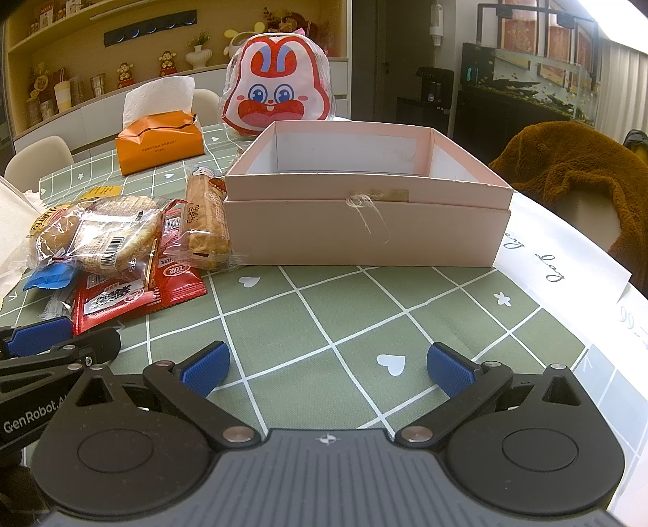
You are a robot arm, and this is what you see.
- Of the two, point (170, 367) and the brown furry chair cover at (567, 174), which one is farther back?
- The brown furry chair cover at (567, 174) is the farther one.
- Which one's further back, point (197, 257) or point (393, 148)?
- Point (393, 148) is the farther one.
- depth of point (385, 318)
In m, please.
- I'd say 0.175 m.
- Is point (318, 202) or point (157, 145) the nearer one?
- Point (318, 202) is nearer the lens.
